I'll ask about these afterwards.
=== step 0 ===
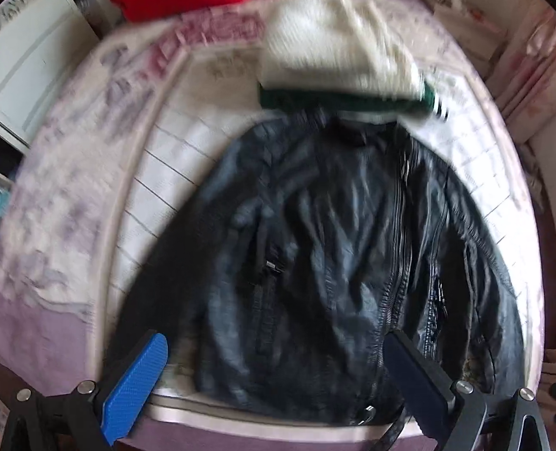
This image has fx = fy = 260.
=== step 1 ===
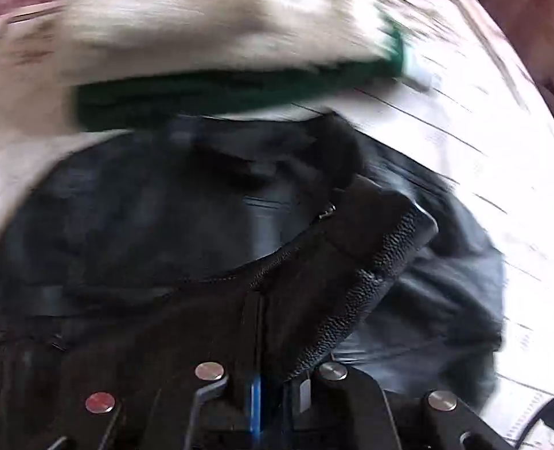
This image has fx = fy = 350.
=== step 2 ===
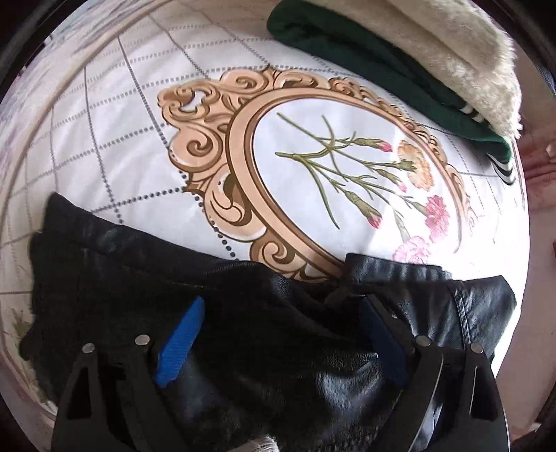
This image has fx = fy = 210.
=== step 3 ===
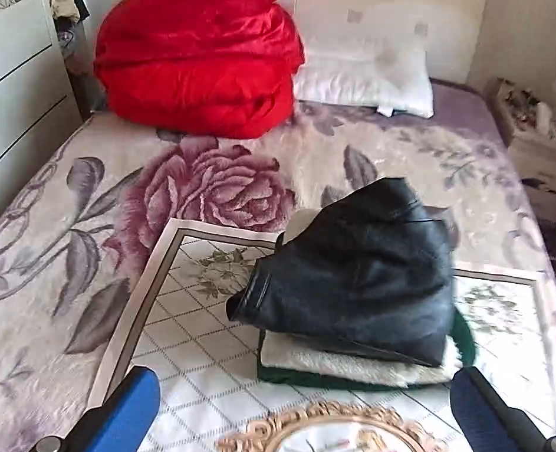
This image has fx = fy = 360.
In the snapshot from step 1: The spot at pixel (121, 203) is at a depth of 279 mm.
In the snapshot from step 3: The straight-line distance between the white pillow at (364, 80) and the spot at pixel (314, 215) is 748 mm.
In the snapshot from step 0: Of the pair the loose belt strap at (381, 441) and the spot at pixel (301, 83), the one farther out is the spot at pixel (301, 83).
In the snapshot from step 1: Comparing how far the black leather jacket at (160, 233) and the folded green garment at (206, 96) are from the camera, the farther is the folded green garment.
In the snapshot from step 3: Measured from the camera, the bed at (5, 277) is 649 mm away.
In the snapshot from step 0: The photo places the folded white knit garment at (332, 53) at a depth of 339 mm.
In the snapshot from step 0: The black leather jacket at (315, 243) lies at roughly 354 mm from the camera.
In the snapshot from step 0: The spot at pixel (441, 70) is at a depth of 496 mm.
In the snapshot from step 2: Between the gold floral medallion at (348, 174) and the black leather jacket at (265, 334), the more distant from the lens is the gold floral medallion.
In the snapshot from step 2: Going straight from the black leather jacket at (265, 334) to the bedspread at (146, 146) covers 204 mm.
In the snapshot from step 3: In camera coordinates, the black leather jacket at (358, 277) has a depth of 429 mm.
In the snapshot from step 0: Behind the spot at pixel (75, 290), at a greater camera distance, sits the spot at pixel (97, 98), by 191 mm.
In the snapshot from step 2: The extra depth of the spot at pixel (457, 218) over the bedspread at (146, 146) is 62 mm.
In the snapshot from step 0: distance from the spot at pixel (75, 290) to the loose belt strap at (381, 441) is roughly 565 mm
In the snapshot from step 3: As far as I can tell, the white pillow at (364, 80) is 1094 mm from the camera.
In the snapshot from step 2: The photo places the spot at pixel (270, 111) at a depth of 197 mm.
